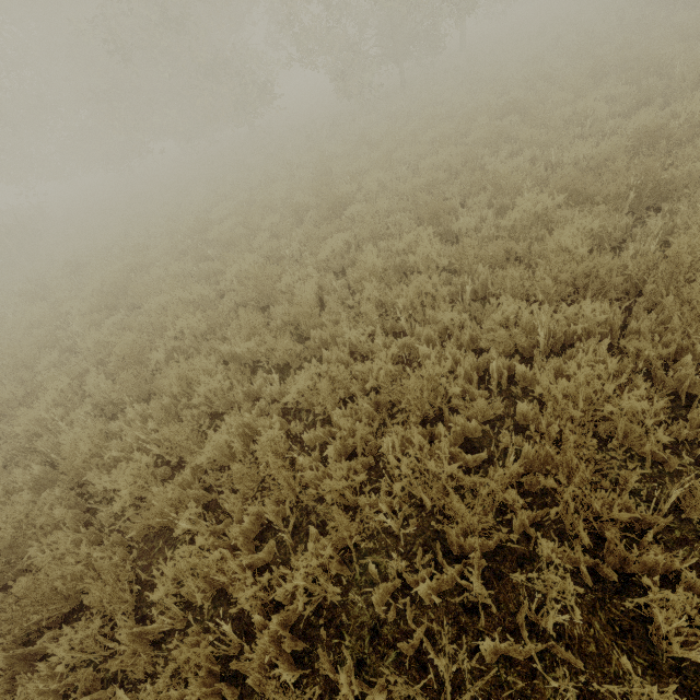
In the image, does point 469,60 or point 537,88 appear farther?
point 469,60

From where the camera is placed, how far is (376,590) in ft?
8.38

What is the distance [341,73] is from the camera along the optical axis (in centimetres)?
1518

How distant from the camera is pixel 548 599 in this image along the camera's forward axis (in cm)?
232

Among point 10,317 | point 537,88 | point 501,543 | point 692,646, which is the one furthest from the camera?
point 537,88

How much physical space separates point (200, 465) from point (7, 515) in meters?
2.36

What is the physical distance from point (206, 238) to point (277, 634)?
9.99 metres

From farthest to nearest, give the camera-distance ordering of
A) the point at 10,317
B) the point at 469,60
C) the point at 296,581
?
1. the point at 469,60
2. the point at 10,317
3. the point at 296,581

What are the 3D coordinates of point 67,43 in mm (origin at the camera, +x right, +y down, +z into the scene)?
(-15247, -16545, 18875)

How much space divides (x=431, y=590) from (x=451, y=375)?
6.44 ft

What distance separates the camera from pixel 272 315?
5.78 m

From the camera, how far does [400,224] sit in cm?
715

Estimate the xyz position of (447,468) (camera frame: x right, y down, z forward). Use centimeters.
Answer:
(79, 96, 284)

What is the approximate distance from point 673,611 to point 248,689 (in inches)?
112

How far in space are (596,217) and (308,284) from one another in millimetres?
4273

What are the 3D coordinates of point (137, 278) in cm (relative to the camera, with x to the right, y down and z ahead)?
(-560, -189, 921)

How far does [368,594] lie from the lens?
2766 millimetres

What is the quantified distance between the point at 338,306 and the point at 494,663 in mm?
4382

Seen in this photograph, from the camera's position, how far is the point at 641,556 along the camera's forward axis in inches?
94.4

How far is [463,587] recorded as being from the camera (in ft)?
8.58

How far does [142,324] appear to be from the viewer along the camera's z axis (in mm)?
7387

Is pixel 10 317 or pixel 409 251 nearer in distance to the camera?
pixel 409 251
